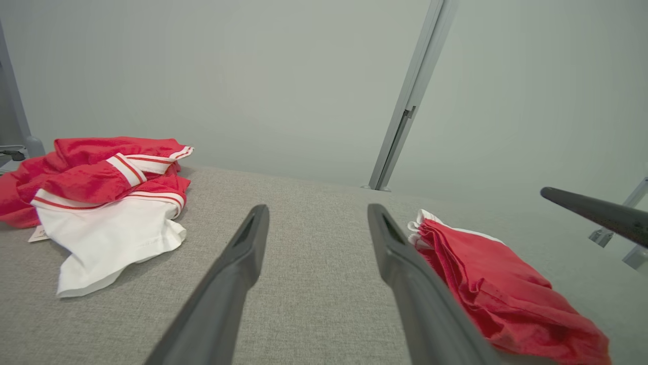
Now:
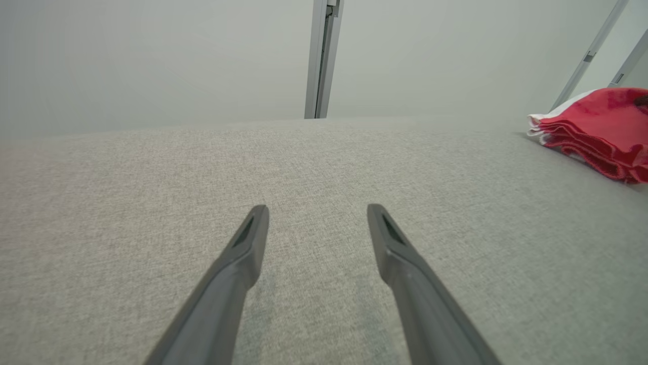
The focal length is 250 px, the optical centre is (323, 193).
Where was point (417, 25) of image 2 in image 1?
[474, 133]
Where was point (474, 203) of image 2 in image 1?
hidden
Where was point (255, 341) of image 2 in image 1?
[343, 297]
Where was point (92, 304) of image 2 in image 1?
[276, 263]
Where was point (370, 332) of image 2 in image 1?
[394, 312]
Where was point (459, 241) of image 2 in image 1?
hidden
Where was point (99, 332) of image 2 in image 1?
[280, 274]
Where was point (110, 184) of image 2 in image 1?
[271, 211]
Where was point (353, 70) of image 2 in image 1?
[415, 157]
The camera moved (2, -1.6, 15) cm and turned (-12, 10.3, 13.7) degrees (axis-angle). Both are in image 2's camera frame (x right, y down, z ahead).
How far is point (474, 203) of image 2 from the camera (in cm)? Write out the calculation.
In image 1: hidden, so can't triangulate
Depth ≈ 19.8 cm
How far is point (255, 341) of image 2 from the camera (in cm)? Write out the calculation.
In image 1: (343, 297)
Lens distortion: small
With the camera's turn undone = (343, 297) rotated by (12, -10.3, -13.7) degrees = (315, 238)
Shift in y = 238 - 341 = -103 px
Pixels from centre = 238 - 193 = 45 px
Depth = (focal length * move down - pixels from centre * move ahead) / shift = (250 * (-1.6) - 45 * 15) / (-103) = (-400 - 675) / (-103) = -1075 / (-103) = 10.4 cm
